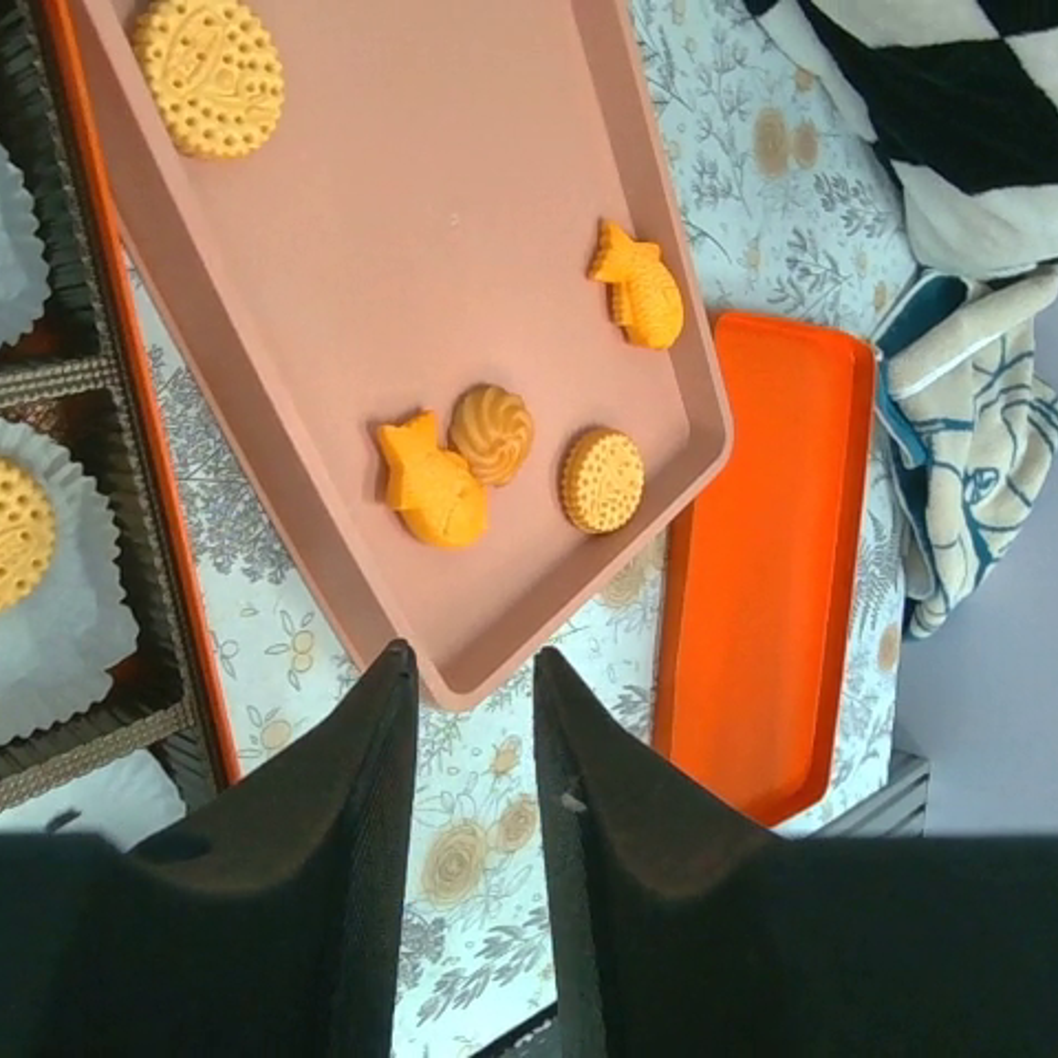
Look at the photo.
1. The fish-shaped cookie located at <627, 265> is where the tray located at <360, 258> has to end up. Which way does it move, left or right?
Right.
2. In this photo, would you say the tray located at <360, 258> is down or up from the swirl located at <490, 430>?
Up.
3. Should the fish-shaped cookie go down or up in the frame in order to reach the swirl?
Down.
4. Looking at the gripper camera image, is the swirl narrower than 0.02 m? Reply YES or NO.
NO.
